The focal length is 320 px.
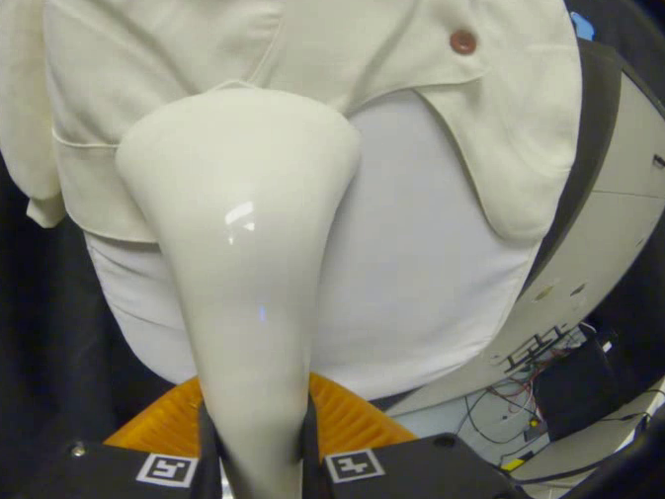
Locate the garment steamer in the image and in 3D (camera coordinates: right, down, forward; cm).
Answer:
(240, 271), at (-2.9, 0.8, 10.0)

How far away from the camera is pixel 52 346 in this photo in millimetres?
299

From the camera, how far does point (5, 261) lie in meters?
0.206

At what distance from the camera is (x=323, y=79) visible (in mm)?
131

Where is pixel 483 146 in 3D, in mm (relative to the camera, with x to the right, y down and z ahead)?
(95, -68, 172)

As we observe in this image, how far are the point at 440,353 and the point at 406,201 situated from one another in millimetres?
173

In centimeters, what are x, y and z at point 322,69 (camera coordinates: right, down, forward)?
(0.0, -9.4, 12.8)

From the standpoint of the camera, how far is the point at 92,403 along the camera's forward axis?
0.374 m

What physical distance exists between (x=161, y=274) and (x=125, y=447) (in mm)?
130

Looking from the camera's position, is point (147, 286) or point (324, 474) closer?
point (324, 474)

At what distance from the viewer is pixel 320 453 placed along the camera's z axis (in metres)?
0.080

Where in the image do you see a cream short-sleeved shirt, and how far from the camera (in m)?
(303, 5), 0.107 m

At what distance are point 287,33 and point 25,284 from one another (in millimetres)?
389

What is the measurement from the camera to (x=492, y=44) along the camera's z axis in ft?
0.437

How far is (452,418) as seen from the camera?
36.40 inches

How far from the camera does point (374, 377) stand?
10.40 inches

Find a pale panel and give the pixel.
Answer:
(620,203)

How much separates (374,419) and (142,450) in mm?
78

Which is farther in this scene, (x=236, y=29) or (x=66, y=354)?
(x=66, y=354)

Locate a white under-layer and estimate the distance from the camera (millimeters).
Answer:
[423,271], 221 millimeters

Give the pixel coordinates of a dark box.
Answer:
[576,389]

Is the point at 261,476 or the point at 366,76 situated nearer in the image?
the point at 261,476
